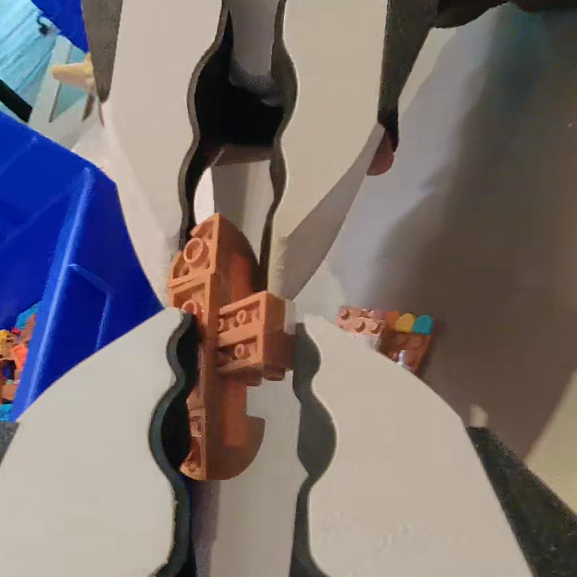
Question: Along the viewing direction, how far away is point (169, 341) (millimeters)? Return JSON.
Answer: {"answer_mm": 113}

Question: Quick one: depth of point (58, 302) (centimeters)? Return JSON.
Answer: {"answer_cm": 24.7}

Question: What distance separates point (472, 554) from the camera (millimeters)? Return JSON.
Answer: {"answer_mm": 72}

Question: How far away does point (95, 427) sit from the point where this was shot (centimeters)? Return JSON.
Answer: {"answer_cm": 8.9}

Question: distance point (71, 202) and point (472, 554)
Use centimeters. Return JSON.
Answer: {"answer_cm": 26.2}

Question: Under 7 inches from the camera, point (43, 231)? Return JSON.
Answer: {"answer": false}

